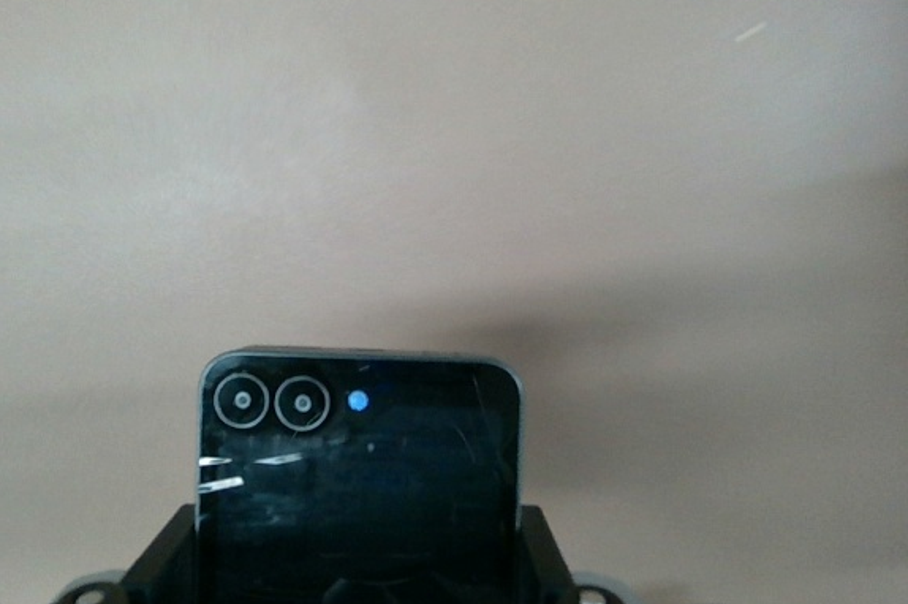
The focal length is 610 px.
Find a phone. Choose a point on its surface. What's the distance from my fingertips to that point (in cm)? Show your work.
Where the fingertips would meet: pixel (365, 530), depth ≈ 16.4 cm
Phone: pixel (358, 519), depth ≈ 13.8 cm
Forward = object depth - fingertip depth = 13.8 - 16.4 = -2.6 cm
Right of the fingertips ≈ 0.0 cm
Down from the fingertips ≈ -1.2 cm
Total distance = √(forward² + right² + down²) = √((-2.6)² + 0.0² + (-1.2)²) = 2.9 cm
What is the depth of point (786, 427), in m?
0.32
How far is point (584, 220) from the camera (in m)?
0.31
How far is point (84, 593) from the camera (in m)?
0.11
